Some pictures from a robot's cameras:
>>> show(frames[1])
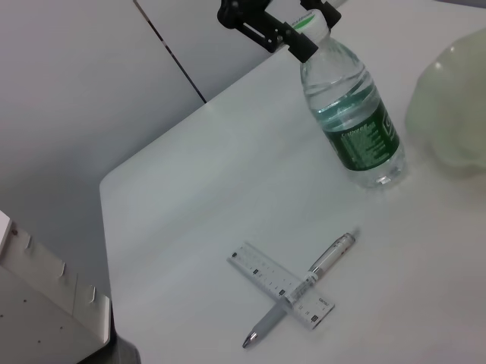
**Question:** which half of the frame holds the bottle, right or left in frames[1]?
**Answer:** right

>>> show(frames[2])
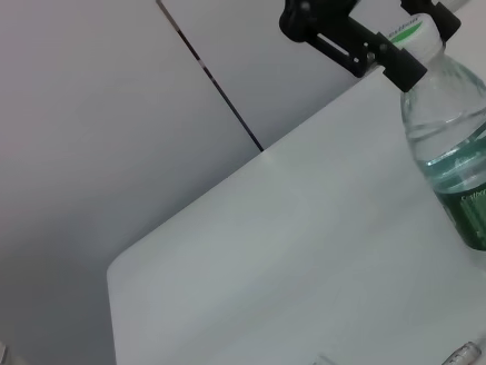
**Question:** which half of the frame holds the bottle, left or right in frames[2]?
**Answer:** right

